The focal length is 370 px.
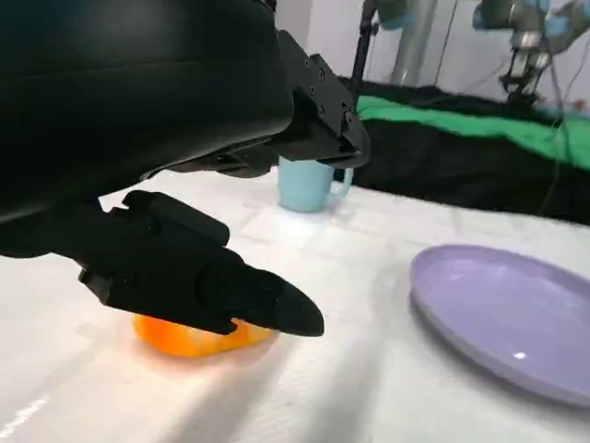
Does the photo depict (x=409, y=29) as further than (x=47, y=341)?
Yes

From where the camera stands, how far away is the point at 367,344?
273mm

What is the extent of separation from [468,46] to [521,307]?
2.059m

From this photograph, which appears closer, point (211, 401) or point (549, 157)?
point (211, 401)

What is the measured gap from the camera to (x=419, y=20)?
1.517 meters

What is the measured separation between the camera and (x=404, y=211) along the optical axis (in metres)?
0.553

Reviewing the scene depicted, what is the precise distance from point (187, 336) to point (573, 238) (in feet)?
1.859

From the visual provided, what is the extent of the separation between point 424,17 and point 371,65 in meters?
0.542

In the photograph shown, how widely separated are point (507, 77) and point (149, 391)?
4.172 feet

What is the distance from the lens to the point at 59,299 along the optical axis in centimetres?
27.7

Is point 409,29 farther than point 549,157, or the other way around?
point 409,29

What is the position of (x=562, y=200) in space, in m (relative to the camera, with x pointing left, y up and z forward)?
(-0.544, 0.046, 0.744)

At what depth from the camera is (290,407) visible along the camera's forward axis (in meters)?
0.215

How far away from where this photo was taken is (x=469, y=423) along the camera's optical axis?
0.717 ft

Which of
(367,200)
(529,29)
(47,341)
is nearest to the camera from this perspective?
(47,341)

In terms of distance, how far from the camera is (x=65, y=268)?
0.315 meters

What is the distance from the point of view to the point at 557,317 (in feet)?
1.062

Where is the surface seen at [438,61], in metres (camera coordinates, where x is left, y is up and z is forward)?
(-0.785, 0.920, 2.046)

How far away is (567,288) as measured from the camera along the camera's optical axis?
0.349m

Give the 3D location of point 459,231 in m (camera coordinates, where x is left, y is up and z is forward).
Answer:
(-0.223, -0.012, 0.507)

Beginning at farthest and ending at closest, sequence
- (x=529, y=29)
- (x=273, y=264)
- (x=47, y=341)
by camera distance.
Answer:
(x=529, y=29)
(x=273, y=264)
(x=47, y=341)

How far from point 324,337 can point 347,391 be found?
0.051 meters

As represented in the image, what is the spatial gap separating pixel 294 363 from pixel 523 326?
0.207m
